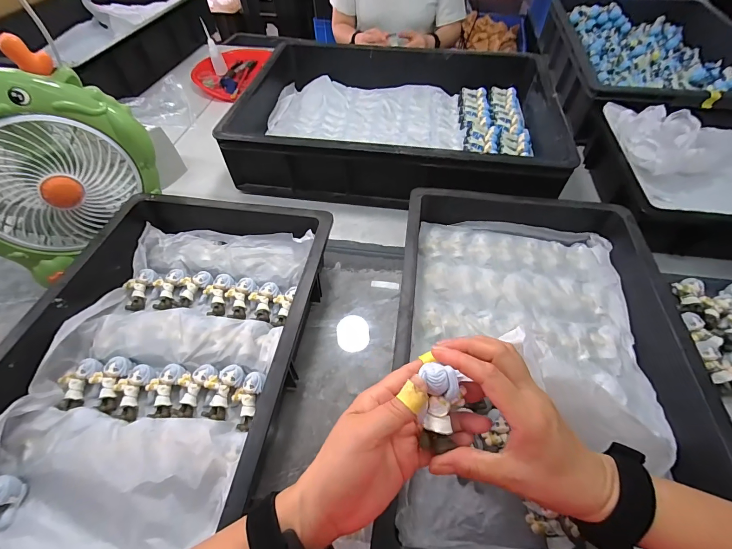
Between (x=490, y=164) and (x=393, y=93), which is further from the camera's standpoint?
(x=393, y=93)

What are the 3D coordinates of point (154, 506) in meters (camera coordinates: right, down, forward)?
(-0.196, 0.215, 0.309)

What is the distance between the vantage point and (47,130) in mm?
400

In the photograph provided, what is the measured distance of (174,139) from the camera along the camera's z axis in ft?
2.40

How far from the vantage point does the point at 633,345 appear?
0.41m

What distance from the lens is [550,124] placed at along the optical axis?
0.58 m

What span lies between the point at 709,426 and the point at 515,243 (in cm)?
29.4

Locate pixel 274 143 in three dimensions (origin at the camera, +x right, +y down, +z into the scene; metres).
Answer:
(-0.148, -0.212, 0.539)

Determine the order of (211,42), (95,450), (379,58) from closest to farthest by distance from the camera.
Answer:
(95,450)
(379,58)
(211,42)

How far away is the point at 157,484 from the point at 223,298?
223 mm

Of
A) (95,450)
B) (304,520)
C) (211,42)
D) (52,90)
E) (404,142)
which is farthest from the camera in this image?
(211,42)

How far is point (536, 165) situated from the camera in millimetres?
515

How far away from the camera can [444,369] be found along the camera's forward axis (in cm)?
24.8

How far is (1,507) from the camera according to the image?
33.5 centimetres

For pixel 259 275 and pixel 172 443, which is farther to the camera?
pixel 259 275

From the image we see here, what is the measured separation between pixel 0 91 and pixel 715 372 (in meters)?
0.87

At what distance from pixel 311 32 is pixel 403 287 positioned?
2253 millimetres

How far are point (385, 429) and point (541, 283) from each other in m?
0.36

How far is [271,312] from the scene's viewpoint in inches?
18.08

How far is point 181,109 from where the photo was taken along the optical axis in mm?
793

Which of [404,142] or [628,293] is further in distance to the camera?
[404,142]

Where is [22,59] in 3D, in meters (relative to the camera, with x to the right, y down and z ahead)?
(-0.367, -0.230, 0.356)

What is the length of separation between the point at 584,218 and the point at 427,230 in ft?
0.75
